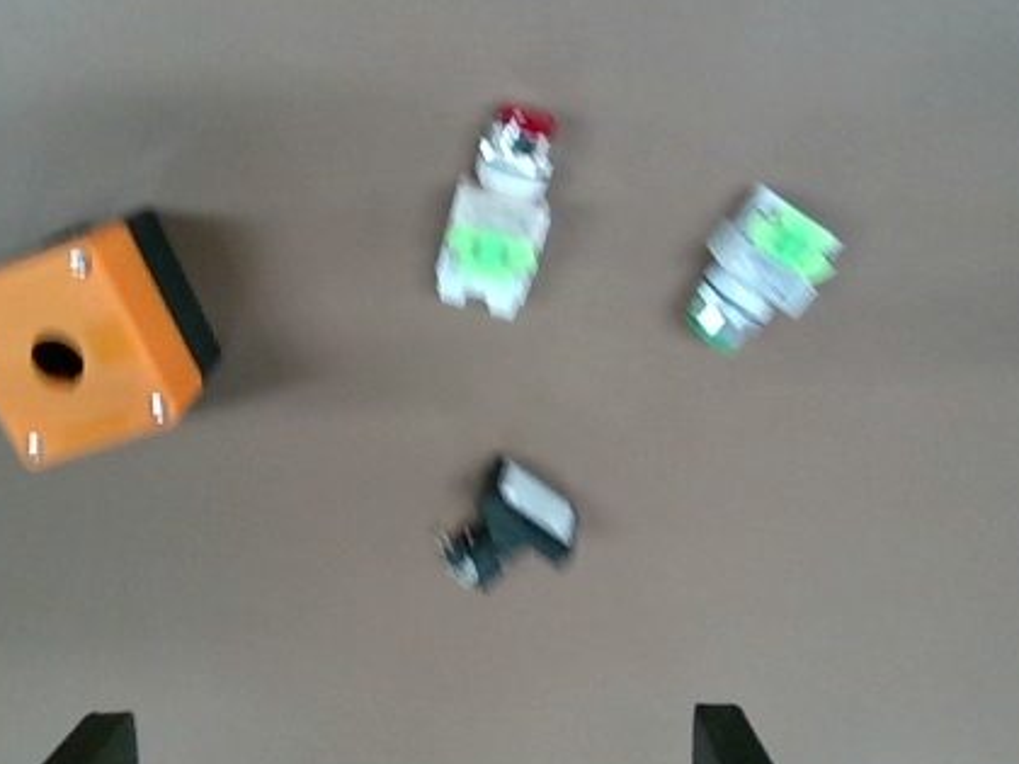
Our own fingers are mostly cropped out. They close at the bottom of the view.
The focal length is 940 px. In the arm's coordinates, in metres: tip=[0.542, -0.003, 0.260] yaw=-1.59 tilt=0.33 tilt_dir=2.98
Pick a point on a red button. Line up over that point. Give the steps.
Red button: pixel (496, 219)
Where the gripper would land: (482, 281)
Offset right in the image ≈ 0.005 m
Offset up in the image ≈ 0.027 m
Image right, in the arm's axes = (cos(yaw), sin(yaw)) = (cos(-1.59), sin(-1.59)) = (-0.019, -1.000)
Image up, in the arm's axes = (-sin(yaw), cos(yaw)) = (1.000, -0.019)
Move = offset right × image right + offset up × image up = 0.005 × (-0.019, -1.000) + 0.027 × (1.000, -0.019) = (0.027, -0.006) m
Goal = tip + move = (0.542, -0.003) + (0.027, -0.006) = (0.569, -0.009) m
Distance to move = √(0.027² + (-0.006)²) = 0.028 m
Lined up before the move (within 0.02 m)? 0.028 ≥ 0.02, so no
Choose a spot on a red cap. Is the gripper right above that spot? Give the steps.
Red cap: pixel (527, 122)
Where the gripper would land: (482, 281)
Offset right in the image ≈ 0.019 m
Offset up in the image ≈ 0.064 m
Image right, in the arm's axes = (cos(yaw), sin(yaw)) = (cos(-1.59), sin(-1.59)) = (-0.019, -1.000)
Image up, in the arm's axes = (-sin(yaw), cos(yaw)) = (1.000, -0.019)
Move = offset right × image right + offset up × image up = 0.019 × (-0.019, -1.000) + 0.064 × (1.000, -0.019) = (0.064, -0.020) m
Goal = tip + move = (0.542, -0.003) + (0.064, -0.020) = (0.606, -0.023) m
Distance to move = √(0.064² + (-0.020)²) = 0.067 m
Lined up (within 0.02 m)? 0.067 ≥ 0.02, so no
